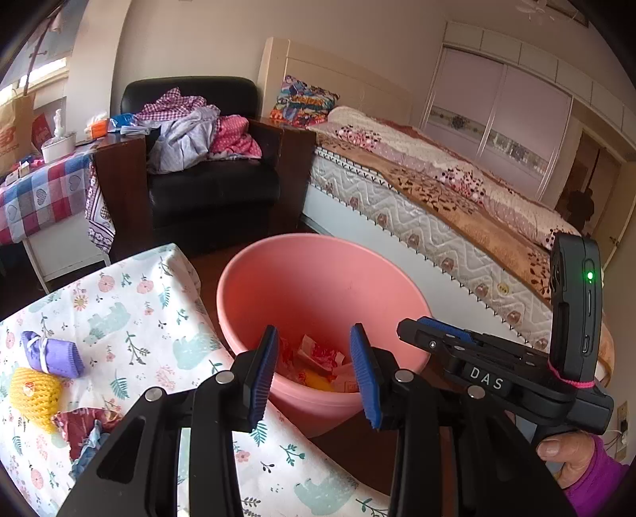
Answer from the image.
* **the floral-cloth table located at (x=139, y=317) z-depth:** 206 mm
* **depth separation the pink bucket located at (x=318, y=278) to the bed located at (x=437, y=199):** 398 mm
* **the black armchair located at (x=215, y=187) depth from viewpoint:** 840 mm
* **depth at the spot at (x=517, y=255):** 578 mm
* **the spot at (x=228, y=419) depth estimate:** 62 mm
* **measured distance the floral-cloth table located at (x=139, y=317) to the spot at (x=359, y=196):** 923 mm
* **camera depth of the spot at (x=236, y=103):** 1106 mm
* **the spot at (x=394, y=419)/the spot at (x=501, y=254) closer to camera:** the spot at (x=394, y=419)
